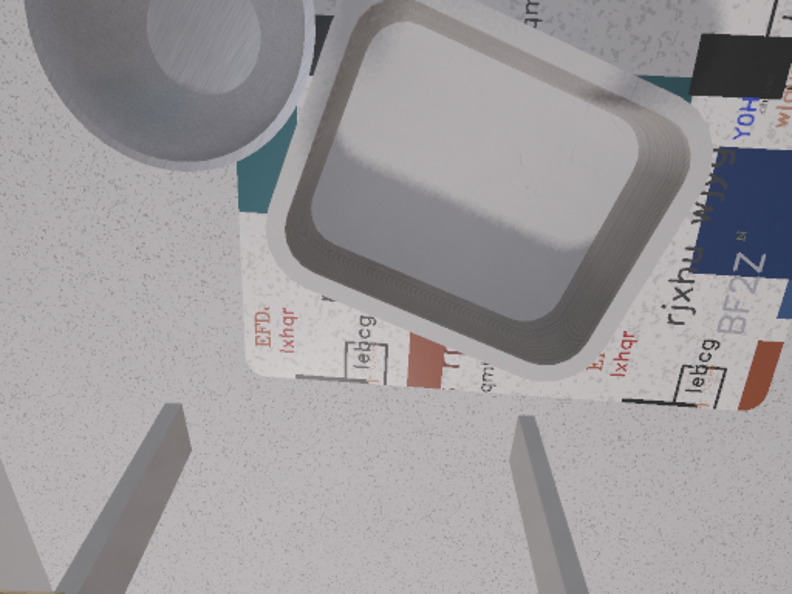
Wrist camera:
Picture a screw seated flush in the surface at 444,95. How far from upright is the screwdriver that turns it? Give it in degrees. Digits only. 0
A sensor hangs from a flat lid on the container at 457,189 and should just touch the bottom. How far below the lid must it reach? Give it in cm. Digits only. 4.8
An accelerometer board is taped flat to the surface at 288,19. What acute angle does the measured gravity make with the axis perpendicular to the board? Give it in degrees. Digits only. 50
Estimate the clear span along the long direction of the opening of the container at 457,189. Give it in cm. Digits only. 12.5
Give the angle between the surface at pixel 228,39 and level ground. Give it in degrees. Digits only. 0
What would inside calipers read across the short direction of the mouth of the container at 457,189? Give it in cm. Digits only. 10.0
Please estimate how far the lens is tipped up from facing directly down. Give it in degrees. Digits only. 19
